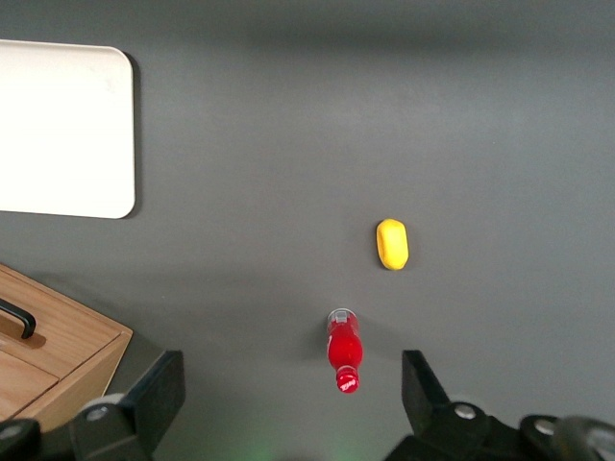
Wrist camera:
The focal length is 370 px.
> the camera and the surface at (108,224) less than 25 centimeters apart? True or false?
False
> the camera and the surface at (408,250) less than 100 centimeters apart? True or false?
True
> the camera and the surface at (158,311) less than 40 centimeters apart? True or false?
False
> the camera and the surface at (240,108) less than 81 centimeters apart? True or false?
True
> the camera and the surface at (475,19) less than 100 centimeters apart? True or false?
True
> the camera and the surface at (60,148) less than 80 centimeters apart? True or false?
True
